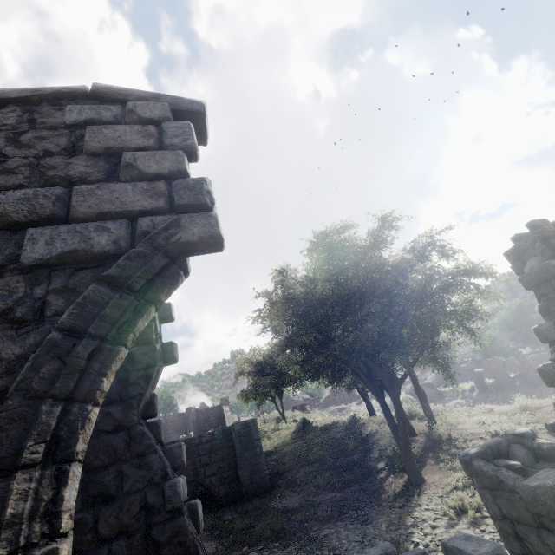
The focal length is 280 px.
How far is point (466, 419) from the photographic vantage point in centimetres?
1454

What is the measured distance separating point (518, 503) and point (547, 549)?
0.53m

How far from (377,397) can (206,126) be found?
11.4 m

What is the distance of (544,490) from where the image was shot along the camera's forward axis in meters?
3.83

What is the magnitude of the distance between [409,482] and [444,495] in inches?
79.2

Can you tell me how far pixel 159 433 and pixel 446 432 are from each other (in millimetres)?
13179

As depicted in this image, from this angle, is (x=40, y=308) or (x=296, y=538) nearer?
(x=40, y=308)

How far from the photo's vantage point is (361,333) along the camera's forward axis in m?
9.08

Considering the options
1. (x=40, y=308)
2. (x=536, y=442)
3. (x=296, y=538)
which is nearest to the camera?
(x=40, y=308)

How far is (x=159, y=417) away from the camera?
38375mm

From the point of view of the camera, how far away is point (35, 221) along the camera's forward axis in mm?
2053

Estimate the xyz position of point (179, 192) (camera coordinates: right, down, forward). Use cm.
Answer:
(-83, -73, 237)

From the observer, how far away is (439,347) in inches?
413

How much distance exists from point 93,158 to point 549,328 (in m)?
8.88

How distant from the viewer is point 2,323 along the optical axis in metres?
1.69

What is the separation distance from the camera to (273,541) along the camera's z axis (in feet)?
27.0

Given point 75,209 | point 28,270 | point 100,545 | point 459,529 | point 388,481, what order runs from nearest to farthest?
1. point 28,270
2. point 75,209
3. point 100,545
4. point 459,529
5. point 388,481

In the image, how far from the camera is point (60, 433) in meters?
1.50

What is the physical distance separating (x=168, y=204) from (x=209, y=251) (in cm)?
55

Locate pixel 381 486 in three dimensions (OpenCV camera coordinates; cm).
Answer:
(378, 760, 1012)

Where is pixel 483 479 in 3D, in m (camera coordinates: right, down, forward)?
(3.52, 3.46, 4.74)

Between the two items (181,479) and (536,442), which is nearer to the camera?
(181,479)
